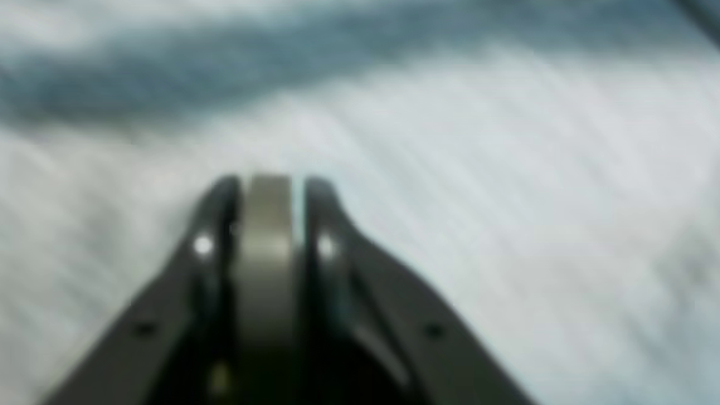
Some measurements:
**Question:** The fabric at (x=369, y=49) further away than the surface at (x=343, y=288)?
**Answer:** yes

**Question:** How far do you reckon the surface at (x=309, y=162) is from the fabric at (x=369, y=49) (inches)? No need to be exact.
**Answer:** Straight line: 1 in.

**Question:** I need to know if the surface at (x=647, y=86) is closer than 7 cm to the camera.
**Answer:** no

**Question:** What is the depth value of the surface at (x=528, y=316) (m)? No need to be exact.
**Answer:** It's roughly 0.13 m from the lens.

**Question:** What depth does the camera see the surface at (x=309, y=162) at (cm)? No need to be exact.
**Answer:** Looks like 13 cm.

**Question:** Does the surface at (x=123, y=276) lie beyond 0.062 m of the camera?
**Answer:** yes

